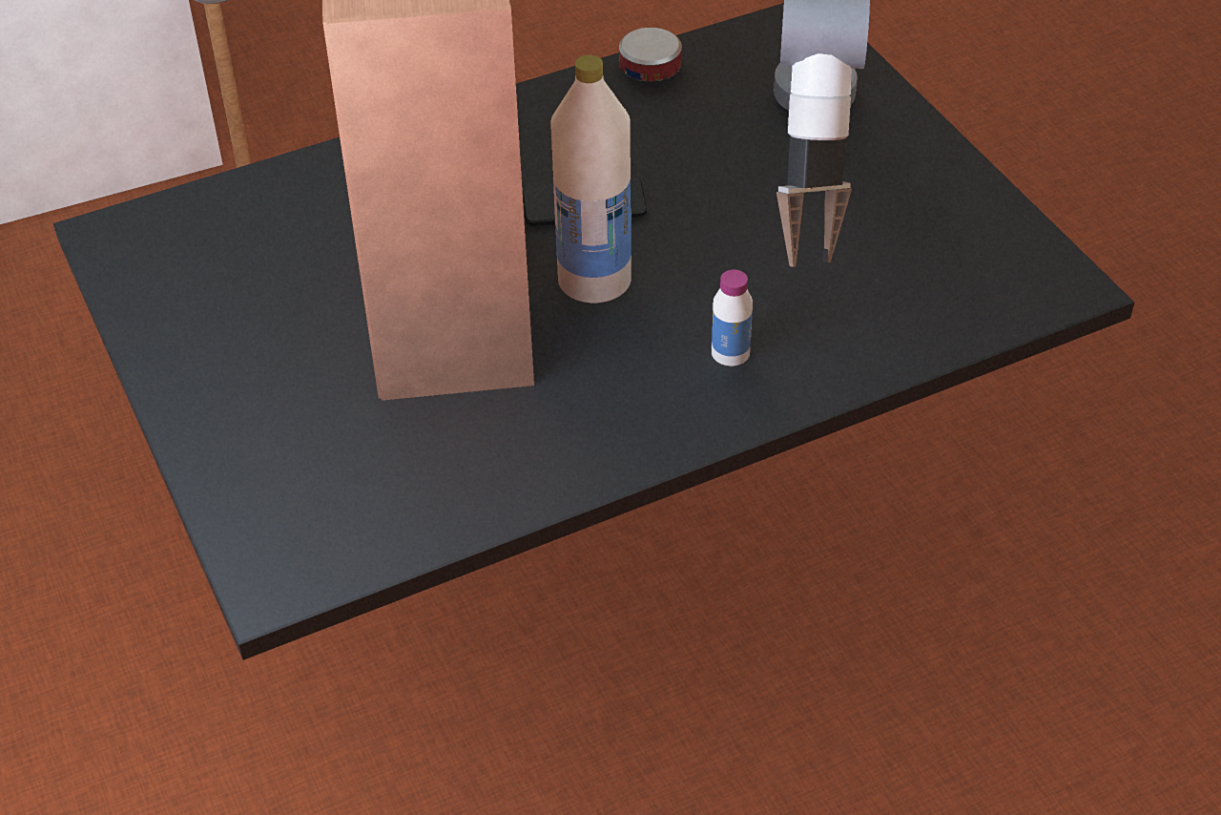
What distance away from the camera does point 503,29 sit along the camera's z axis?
1756 mm

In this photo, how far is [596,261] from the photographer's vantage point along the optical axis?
2.15 meters

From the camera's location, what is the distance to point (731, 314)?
2.06 m

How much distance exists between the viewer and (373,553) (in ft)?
6.34

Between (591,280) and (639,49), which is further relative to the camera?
(639,49)

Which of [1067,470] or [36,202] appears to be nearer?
[1067,470]

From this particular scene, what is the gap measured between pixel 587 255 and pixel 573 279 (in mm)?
46

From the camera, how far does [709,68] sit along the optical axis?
99.17 inches

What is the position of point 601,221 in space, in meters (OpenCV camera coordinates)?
(-0.010, -0.211, 2.107)

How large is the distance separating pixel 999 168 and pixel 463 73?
2011 mm

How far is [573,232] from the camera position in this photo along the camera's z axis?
6.971ft

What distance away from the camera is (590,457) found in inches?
79.65

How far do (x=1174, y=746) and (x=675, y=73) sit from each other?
1.19 m

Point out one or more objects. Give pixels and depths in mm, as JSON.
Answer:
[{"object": "bottle", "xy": [732, 320], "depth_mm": 2068}]

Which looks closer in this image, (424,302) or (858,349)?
(424,302)

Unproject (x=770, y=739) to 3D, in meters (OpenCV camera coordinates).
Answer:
(0.231, 0.479, 2.682)

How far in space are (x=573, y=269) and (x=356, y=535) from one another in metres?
0.43

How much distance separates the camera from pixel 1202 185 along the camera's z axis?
11.611ft
